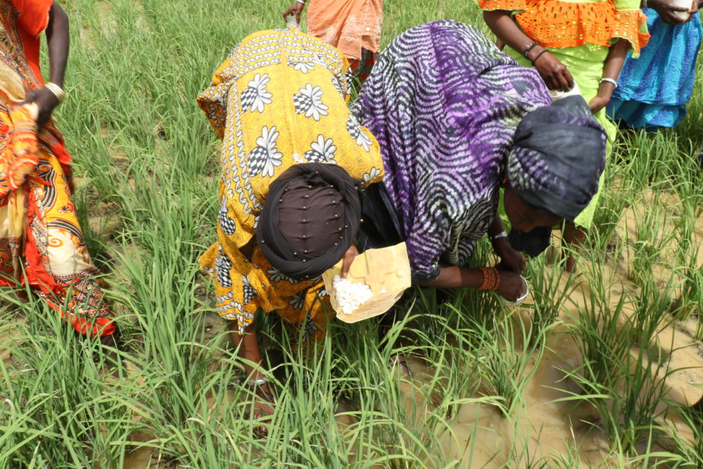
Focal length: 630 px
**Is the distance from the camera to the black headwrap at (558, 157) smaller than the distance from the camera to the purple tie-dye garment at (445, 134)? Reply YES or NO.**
YES

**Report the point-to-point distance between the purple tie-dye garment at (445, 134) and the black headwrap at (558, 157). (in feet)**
roughly 1.1 feet

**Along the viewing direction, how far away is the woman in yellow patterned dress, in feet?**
roughly 5.3 feet

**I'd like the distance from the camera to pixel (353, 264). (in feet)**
roughly 5.6 feet

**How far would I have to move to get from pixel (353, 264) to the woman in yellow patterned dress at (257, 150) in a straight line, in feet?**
roughly 1.3 feet

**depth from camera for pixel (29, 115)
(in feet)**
roughly 6.0 feet

